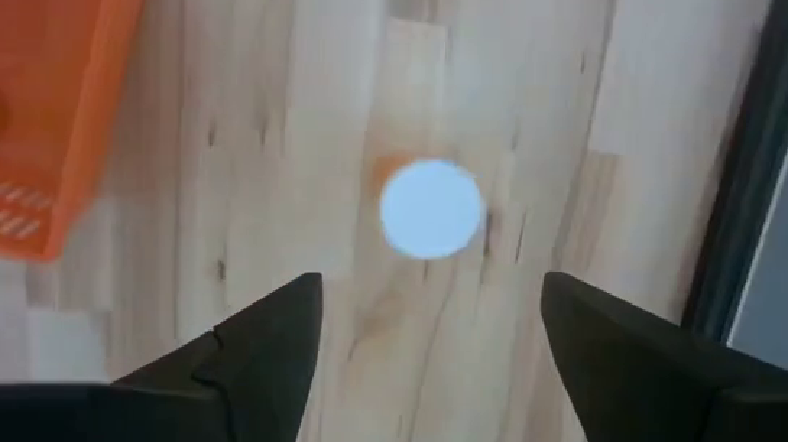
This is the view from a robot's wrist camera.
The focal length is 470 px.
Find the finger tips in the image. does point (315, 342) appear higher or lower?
lower
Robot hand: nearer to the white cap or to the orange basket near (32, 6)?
the white cap
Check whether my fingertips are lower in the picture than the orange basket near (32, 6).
yes
